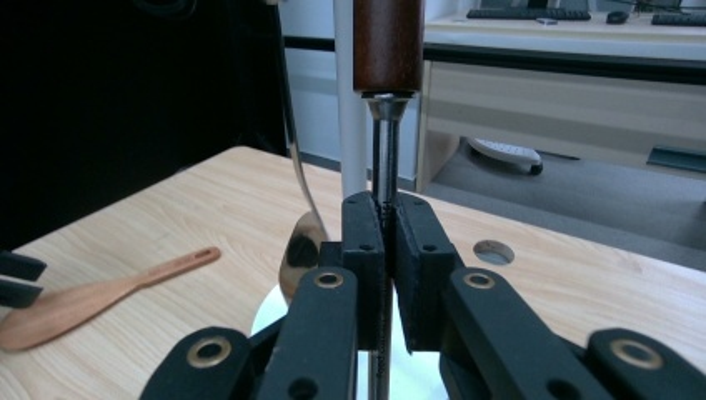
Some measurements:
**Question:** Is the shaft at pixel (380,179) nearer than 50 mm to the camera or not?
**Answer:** No.

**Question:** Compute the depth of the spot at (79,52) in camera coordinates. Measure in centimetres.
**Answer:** Roughly 122.8 cm from the viewpoint.

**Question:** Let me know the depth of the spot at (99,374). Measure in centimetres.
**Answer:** The camera is 32.8 cm from the spot at (99,374).

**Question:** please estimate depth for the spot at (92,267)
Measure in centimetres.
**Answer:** 45.3 cm or so.

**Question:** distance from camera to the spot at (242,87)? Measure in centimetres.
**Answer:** The camera is 155.2 cm from the spot at (242,87).

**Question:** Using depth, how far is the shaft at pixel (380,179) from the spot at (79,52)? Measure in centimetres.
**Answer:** Looks like 154.8 cm.

